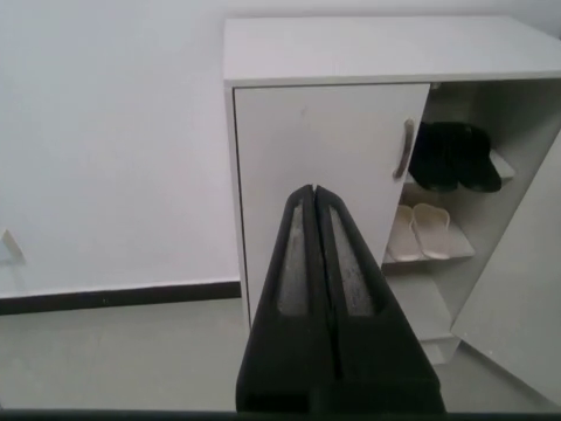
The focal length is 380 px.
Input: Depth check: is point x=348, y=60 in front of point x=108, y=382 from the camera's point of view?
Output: Yes
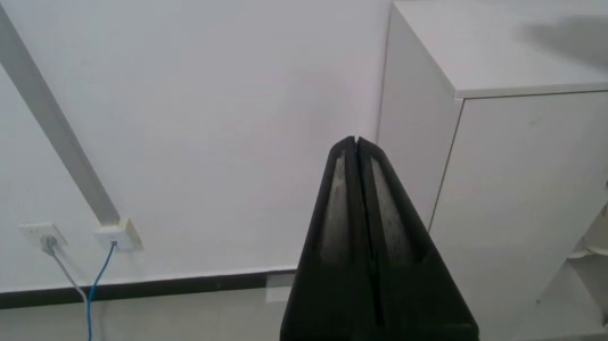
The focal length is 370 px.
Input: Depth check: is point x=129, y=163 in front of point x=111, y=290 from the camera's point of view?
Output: Yes
